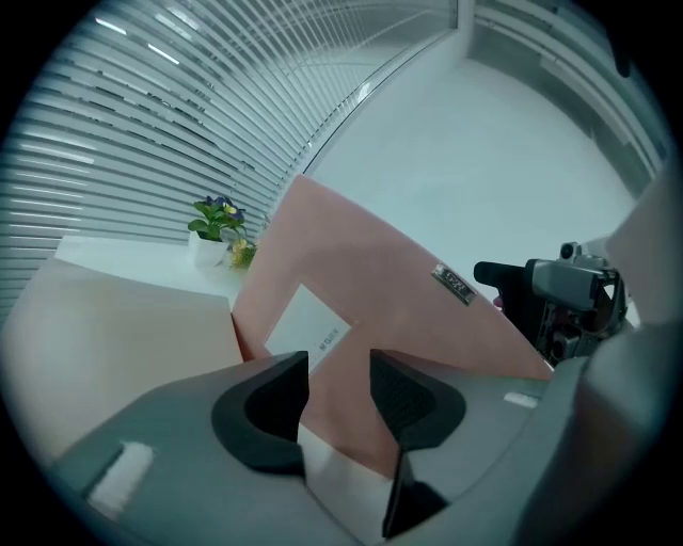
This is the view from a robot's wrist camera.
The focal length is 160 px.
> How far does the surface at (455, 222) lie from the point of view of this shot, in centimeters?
~56.0 centimeters
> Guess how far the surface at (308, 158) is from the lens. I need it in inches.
~17.2 inches
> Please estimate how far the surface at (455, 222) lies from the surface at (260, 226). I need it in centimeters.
~72.6 centimeters
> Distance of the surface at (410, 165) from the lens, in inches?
~23.6 inches
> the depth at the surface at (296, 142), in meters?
~0.399 meters
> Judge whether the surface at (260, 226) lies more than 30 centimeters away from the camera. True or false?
true
